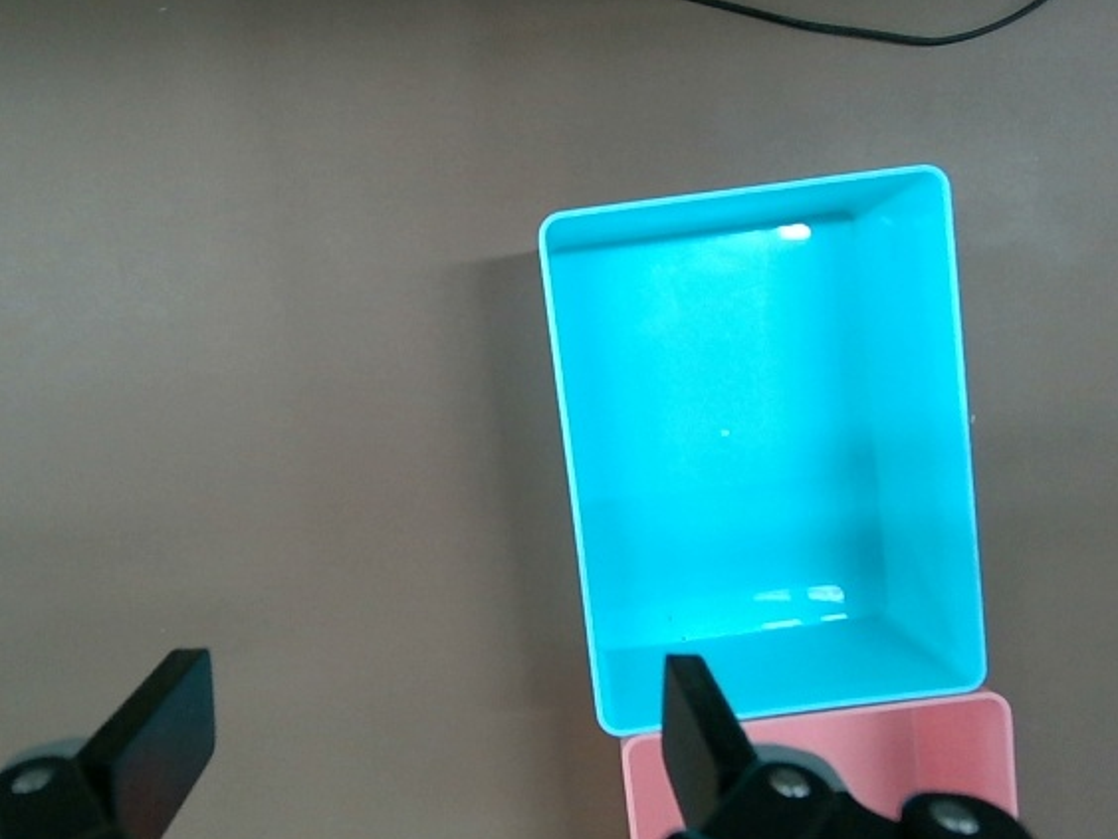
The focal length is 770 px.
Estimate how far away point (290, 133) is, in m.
0.540
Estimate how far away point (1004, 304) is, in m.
0.548
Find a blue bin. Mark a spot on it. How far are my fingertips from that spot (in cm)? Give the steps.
Where the fingertips would meet: at (445, 671), depth: about 16.4 cm
Blue bin: at (758, 340), depth: about 54.9 cm
Forward = object depth - fingertip depth = 54.9 - 16.4 = 38.5 cm
Right of the fingertips: about 19.8 cm
Down from the fingertips: about -9.7 cm
Distance = sqrt(forward^2 + right^2 + down^2) = sqrt(38.5^2 + 19.8^2 + (-9.7)^2) = 44.4 cm
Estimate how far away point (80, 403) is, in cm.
55.4
